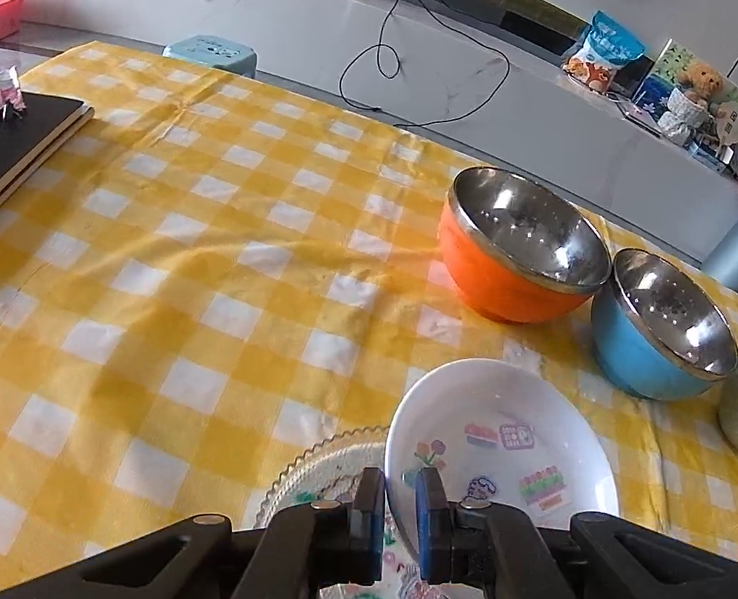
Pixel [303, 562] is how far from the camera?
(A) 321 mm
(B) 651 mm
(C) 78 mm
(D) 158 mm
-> (C)
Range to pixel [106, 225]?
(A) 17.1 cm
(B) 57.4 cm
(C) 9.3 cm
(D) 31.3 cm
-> (D)
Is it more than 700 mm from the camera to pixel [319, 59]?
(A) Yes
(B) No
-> (A)
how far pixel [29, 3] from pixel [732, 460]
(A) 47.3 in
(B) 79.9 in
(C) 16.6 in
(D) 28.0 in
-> (B)
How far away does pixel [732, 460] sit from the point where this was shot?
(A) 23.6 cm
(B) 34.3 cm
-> (B)
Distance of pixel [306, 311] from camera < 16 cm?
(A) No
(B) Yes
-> (A)
